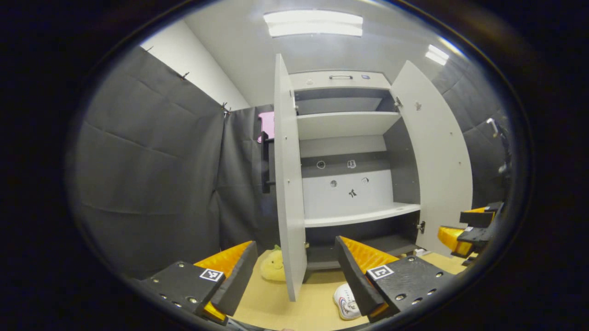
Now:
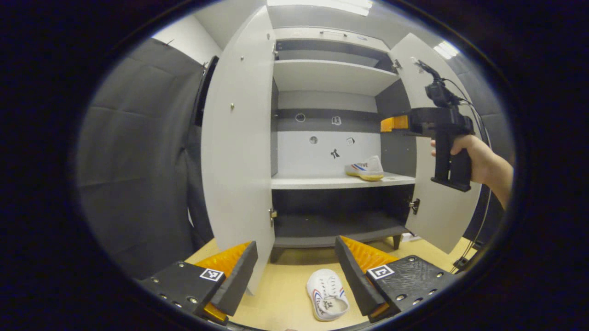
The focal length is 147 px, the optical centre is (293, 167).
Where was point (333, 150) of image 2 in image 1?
[351, 190]
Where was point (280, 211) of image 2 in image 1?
[311, 243]
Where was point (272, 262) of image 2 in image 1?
[305, 281]
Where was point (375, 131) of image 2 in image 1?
[385, 168]
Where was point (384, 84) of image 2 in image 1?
[389, 123]
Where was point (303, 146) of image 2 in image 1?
[325, 190]
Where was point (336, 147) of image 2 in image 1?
[353, 187]
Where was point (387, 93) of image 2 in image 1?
[392, 130]
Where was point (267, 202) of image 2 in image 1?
[302, 238]
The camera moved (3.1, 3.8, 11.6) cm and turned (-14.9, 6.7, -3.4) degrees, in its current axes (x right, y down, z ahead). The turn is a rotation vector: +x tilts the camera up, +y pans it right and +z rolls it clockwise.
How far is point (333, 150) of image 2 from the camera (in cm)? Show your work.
In image 1: (351, 190)
Lens distortion: small
Without the rotation = (351, 190) rotated by (14.9, -6.7, 3.4) degrees = (331, 154)
Disparity in y = 154 − 150 = 4 px, too small to triangulate
Estimated depth ≈ 58.1 cm
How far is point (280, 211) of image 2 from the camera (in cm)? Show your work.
In image 1: (311, 243)
Lens distortion: too large to triangulate
Estimated depth ≈ 61.0 cm
